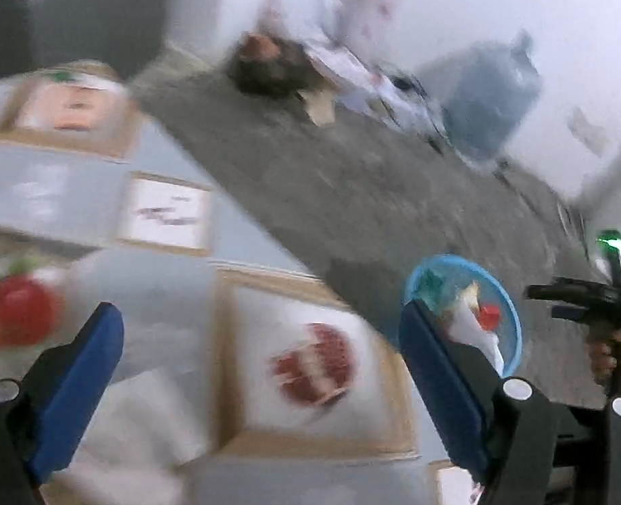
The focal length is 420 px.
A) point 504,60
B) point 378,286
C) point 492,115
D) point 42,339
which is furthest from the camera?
point 492,115

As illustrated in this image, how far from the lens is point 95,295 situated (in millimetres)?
235

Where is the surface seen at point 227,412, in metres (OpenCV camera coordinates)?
(-0.046, 0.094, 0.225)

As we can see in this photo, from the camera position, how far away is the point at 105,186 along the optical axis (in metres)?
0.281

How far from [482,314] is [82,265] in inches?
26.45

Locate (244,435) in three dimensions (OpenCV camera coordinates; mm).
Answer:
(-35, 107, 221)

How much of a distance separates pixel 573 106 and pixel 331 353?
58.13 inches

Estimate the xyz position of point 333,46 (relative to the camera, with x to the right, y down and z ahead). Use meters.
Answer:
(0.093, -0.708, 1.316)

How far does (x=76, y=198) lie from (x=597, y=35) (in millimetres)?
1560

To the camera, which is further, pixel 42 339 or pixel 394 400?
pixel 394 400

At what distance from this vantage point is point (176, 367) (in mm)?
230

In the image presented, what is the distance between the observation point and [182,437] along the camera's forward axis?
0.208 metres

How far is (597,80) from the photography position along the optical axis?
1124mm

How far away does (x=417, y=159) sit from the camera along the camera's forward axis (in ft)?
4.150

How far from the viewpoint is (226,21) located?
113.4cm

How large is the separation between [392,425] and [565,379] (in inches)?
38.72

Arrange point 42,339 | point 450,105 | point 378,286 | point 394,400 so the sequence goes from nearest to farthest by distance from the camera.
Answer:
point 42,339 < point 394,400 < point 378,286 < point 450,105

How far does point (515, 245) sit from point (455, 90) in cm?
58.0

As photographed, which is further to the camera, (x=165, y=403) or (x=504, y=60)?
(x=504, y=60)

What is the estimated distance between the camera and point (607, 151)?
4.108ft

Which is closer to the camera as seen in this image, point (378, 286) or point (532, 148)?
point (378, 286)

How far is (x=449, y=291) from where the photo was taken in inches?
29.23

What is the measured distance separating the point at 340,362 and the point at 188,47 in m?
1.246
